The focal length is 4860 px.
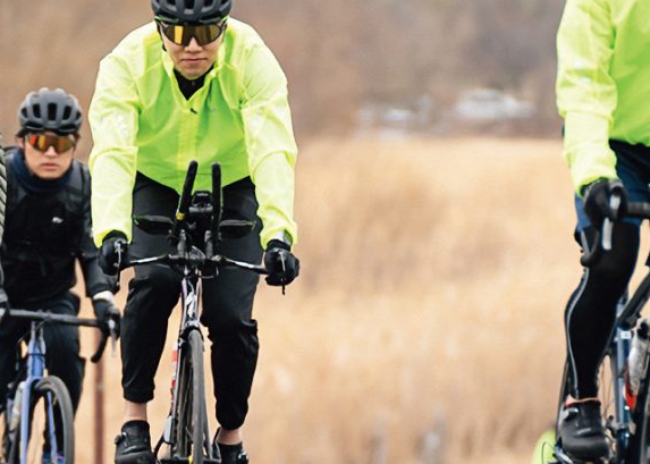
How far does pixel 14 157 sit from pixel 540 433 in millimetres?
44268

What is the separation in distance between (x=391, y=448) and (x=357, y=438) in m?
0.62

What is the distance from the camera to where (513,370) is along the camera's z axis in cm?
6615

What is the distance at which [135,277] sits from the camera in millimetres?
16705

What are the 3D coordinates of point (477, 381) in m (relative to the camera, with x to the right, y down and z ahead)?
(2.05, 2.02, 65.59)

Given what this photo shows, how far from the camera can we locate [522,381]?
6603 cm

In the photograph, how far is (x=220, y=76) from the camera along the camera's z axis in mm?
16604

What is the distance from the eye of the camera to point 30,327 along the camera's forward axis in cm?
2147

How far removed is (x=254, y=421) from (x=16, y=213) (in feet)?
132

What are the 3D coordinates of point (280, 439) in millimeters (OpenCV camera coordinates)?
(-557, 2615, 61281)

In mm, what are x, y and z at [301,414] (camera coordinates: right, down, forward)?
(-303, 2324, 61903)

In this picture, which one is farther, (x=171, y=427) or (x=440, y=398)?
(x=440, y=398)

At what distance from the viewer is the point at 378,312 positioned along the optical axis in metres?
76.1

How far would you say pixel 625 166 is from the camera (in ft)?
47.3

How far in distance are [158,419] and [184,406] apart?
3859 cm

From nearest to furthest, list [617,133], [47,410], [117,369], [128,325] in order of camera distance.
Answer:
1. [617,133]
2. [128,325]
3. [47,410]
4. [117,369]

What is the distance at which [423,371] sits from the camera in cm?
6546

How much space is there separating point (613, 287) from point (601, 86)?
0.73 metres

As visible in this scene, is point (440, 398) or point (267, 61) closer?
point (267, 61)

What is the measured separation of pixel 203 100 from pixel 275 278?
1.12 m

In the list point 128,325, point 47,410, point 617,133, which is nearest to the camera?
point 617,133

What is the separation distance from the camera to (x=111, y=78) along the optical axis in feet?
53.9

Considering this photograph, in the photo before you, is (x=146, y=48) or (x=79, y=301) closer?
(x=146, y=48)
